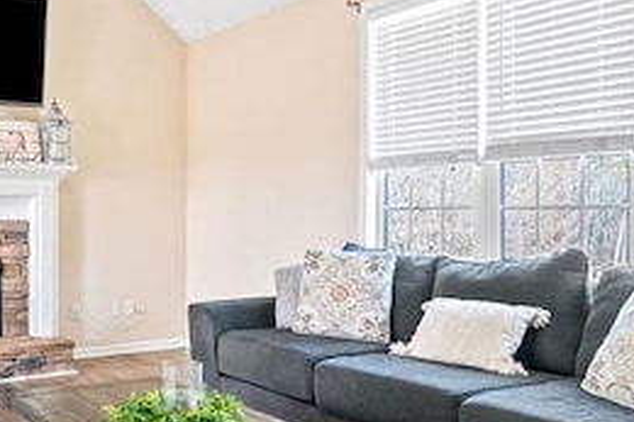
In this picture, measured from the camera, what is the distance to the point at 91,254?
615 cm

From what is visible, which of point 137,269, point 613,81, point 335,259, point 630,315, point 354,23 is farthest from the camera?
point 137,269

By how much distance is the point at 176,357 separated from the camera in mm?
6086

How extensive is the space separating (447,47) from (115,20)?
307 centimetres

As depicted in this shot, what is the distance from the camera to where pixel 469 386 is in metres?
2.87

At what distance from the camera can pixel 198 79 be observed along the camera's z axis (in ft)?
21.2

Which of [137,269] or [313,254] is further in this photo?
[137,269]

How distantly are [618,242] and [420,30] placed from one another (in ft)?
5.39

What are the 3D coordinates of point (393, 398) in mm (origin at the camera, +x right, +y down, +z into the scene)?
(286, 700, 3006)

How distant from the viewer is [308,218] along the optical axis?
209 inches

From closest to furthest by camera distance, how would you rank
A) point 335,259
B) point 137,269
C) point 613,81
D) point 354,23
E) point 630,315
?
point 630,315, point 613,81, point 335,259, point 354,23, point 137,269

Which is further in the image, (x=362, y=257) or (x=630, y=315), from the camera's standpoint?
(x=362, y=257)

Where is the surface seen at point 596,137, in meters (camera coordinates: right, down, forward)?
(1.24, -0.33, 3.54)

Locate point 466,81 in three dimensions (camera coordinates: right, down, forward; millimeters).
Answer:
(787, -682, 4182)

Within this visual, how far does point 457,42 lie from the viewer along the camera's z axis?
13.9 feet

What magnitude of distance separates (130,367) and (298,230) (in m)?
1.62

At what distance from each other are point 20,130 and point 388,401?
12.6ft

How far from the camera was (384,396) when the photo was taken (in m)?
3.05

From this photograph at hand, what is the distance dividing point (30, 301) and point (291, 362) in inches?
115

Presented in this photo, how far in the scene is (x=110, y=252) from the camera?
6249 millimetres

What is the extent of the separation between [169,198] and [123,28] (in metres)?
1.42

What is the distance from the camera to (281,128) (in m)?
5.52

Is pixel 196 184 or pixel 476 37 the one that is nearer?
pixel 476 37
